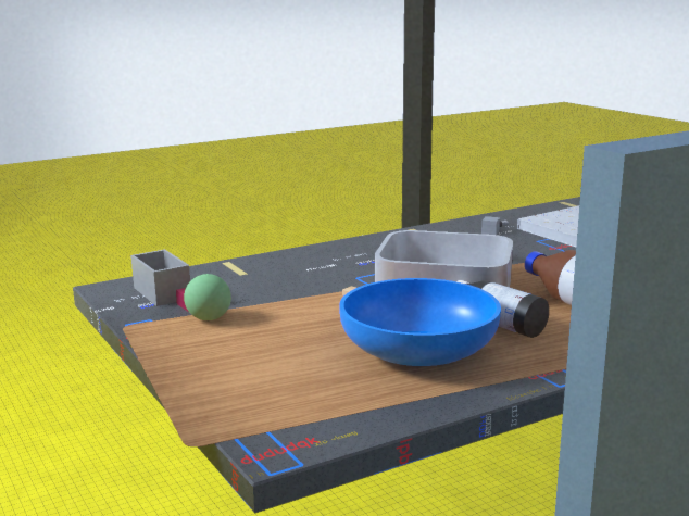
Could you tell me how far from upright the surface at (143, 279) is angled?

Approximately 0 degrees

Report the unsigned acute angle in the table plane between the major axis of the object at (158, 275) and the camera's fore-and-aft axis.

Approximately 32 degrees

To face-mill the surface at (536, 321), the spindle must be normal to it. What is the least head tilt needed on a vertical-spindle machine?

Approximately 90 degrees

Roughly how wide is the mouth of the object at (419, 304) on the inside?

Approximately 16.6cm

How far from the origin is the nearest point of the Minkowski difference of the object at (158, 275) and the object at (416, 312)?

Approximately 24.4cm

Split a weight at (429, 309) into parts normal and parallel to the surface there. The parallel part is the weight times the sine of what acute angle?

Approximately 48 degrees

